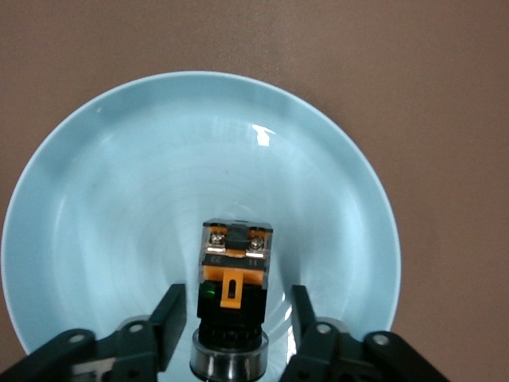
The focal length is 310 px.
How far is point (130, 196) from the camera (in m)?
0.15
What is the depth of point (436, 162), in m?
0.16
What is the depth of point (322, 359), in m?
0.09
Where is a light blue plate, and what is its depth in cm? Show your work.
Location: (172, 151)
Opposite edges: (5, 224), (395, 227)
Apparent size = √((395 - 5)² + (227 - 224)²) = 390 px
Real size ≈ 17.7 cm
Distance = focal length × real size / apparent size = 310 × 17.7 / 390 = 14.1 cm
